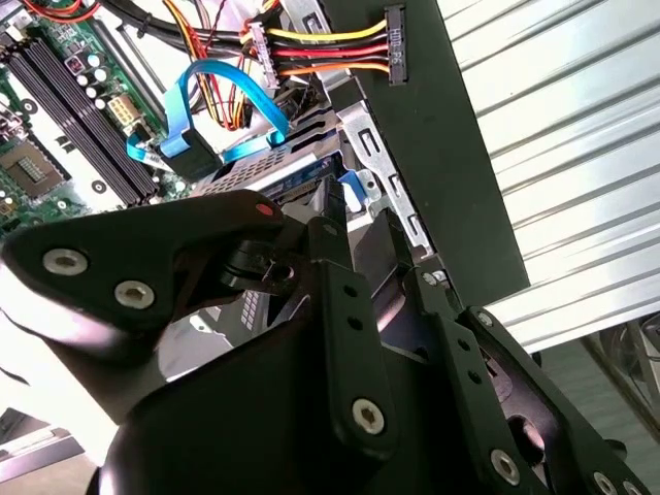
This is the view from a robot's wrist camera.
depth at the spot at (613, 69): 31.3 cm
sensor-to-spot at (224, 229) distance: 9.5 cm
the spot at (628, 135) ↔ the spot at (559, 48) distance: 10.2 cm
the spot at (22, 215) depth estimate: 35.5 cm
